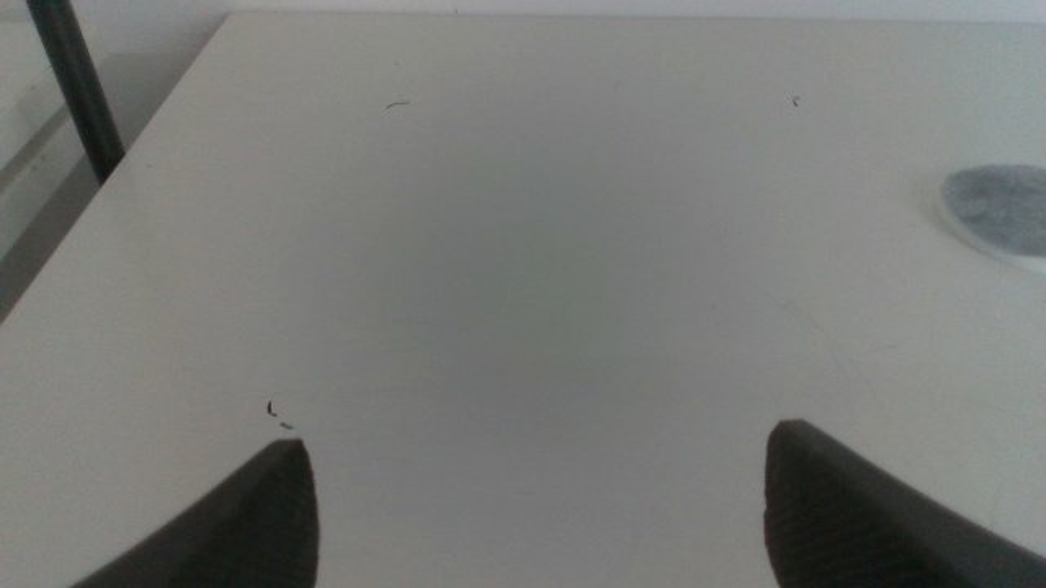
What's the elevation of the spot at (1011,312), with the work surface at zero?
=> 0 mm.
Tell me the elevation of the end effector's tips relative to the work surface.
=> 104 mm.
